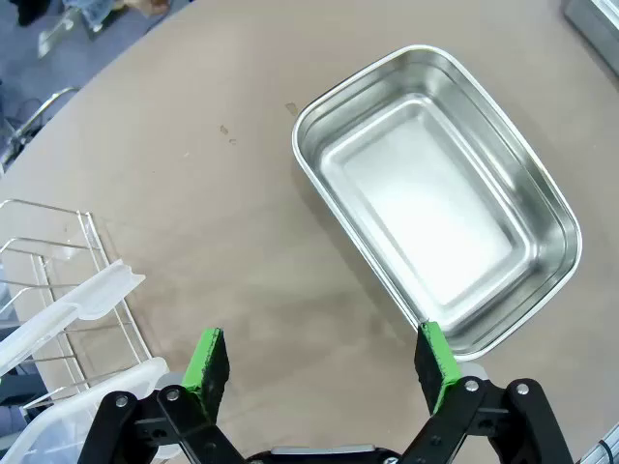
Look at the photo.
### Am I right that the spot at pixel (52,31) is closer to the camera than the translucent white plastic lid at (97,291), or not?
Nope.

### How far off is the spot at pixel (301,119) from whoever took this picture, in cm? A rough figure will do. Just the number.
21

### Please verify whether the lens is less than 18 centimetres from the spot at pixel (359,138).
Nope.

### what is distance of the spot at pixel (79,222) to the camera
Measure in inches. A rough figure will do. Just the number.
11

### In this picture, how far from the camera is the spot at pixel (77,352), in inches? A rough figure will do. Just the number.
11

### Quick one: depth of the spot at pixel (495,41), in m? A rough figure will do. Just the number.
0.25

